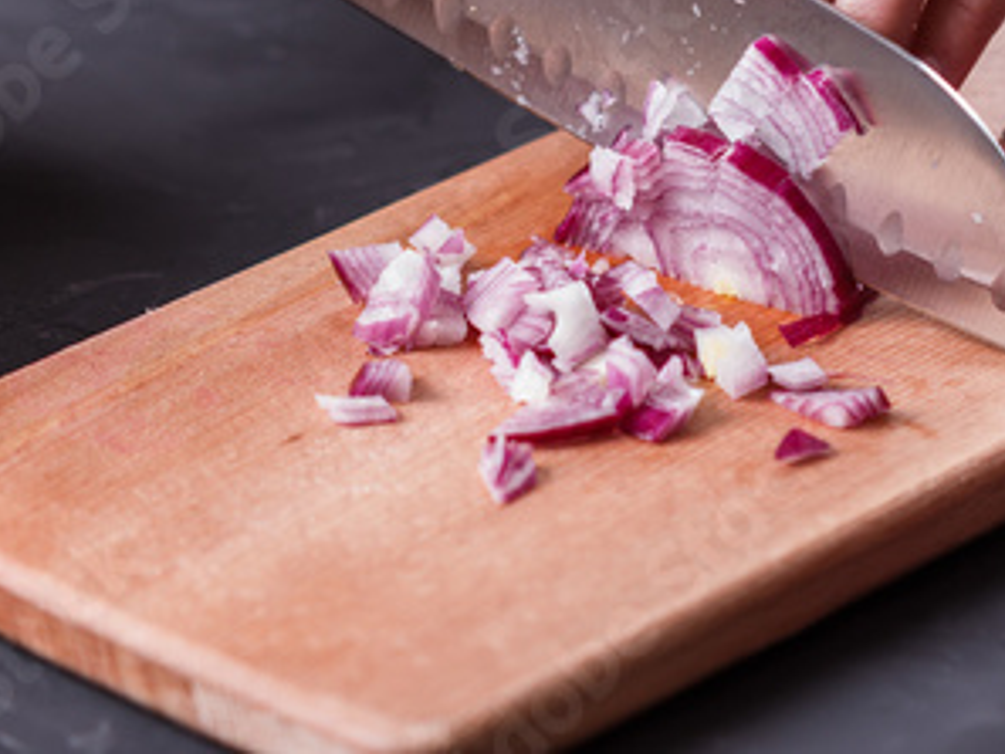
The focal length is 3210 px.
What's the real length of the diced onion at (837, 404), longest dimension in millimeters? Format: JSON
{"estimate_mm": 22}

what is distance of the metal blade at (617, 8) to the camera
Answer in millimeters. Format: JSON
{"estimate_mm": 662}

How big is the halved red onion at (722, 228) along its longest side in millimeters? Format: JSON
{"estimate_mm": 59}

What's the z-distance of the diced onion at (837, 404) from the camera in millimeters? Format: JSON
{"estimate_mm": 611}

Width across the chopped onion piece at (783, 106), please. Answer in millimeters. Format: JSON
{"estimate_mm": 26}

